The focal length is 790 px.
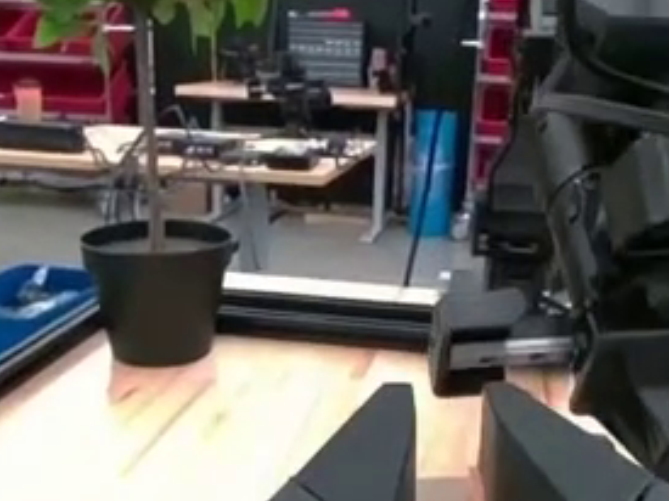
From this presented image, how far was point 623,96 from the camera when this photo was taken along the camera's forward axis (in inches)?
12.12

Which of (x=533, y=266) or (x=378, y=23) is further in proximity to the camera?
(x=378, y=23)

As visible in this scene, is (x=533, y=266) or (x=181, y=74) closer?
(x=533, y=266)

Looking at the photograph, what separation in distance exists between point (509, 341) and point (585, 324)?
0.032 meters

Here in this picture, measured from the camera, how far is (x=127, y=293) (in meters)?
0.604

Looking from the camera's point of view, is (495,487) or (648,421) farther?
(648,421)

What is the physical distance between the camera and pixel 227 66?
3.919 m

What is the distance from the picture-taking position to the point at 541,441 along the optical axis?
8.3 centimetres

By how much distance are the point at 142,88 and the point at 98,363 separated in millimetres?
219

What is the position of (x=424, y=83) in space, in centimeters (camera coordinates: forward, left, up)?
(399.3, -45.8, 83.7)

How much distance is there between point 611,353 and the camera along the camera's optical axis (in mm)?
284

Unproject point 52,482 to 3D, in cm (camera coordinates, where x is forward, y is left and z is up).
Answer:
(46.2, 16.4, -13.6)

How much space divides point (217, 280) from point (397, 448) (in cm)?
56.7

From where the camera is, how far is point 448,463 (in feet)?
1.606

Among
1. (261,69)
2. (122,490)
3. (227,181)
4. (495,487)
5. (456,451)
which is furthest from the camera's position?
(261,69)

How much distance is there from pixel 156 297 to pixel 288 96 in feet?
9.144

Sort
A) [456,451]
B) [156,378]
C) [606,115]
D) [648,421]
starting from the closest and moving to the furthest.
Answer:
1. [648,421]
2. [606,115]
3. [456,451]
4. [156,378]

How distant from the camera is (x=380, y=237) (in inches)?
158.26

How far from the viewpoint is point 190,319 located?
2.045 ft

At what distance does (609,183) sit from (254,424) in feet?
1.060

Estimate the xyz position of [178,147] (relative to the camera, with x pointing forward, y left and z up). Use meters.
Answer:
(2.166, 0.417, 0.277)

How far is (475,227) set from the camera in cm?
62.7

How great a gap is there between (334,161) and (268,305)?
133.2cm
